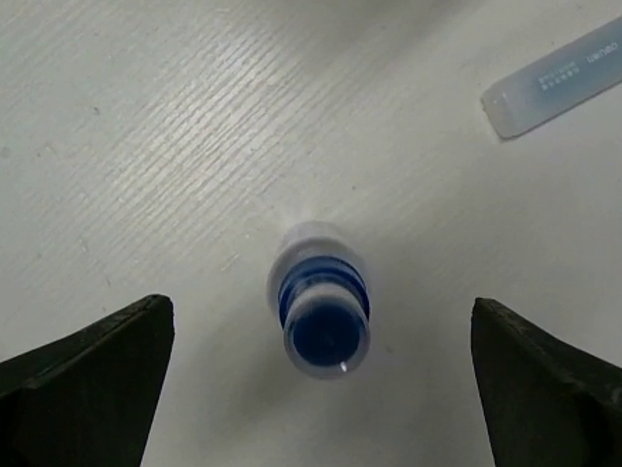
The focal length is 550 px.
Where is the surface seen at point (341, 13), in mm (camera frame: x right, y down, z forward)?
(13, -91, 229)

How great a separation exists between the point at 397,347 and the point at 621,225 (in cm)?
11.4

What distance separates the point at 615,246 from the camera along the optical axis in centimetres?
23.8

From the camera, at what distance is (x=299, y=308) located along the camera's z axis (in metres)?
0.11

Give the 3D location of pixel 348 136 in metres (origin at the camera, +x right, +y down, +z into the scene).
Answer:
(0.016, -0.041, 0.233)

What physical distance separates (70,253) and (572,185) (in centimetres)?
21.8

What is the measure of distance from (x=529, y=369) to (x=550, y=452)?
0.01 meters

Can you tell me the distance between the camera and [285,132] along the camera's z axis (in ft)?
0.76

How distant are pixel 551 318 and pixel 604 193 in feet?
0.20

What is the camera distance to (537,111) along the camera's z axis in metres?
0.23

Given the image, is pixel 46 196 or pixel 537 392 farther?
pixel 46 196

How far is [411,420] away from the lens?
0.24m

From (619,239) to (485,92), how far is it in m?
0.09

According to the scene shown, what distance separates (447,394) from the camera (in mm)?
241

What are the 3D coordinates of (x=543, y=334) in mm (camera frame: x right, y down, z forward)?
(48, 21, 109)

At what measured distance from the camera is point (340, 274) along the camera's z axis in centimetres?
13.1

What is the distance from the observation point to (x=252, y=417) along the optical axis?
0.24 m

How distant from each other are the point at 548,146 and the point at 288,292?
159mm

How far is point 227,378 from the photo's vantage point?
239mm

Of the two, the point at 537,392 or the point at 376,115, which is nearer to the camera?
the point at 537,392

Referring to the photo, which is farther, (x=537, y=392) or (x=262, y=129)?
(x=262, y=129)
